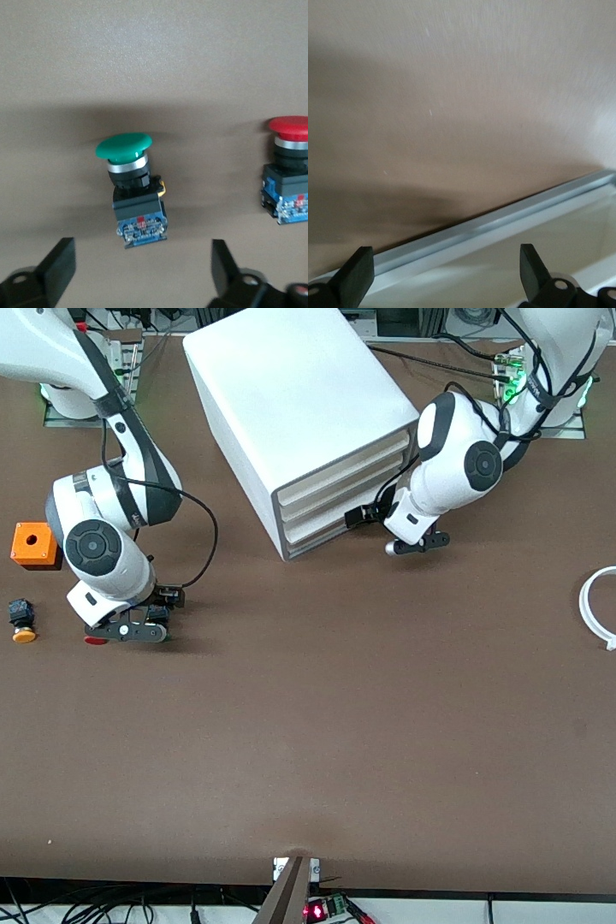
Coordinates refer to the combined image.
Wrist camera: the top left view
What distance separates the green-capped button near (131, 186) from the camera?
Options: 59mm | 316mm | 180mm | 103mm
180mm
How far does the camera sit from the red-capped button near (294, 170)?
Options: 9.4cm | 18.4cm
18.4cm
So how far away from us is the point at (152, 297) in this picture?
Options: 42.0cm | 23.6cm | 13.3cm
23.6cm
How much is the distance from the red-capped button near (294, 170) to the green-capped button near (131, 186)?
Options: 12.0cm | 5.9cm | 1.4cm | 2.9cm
12.0cm
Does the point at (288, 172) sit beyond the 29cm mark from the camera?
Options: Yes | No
No
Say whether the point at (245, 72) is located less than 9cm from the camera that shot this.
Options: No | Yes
No
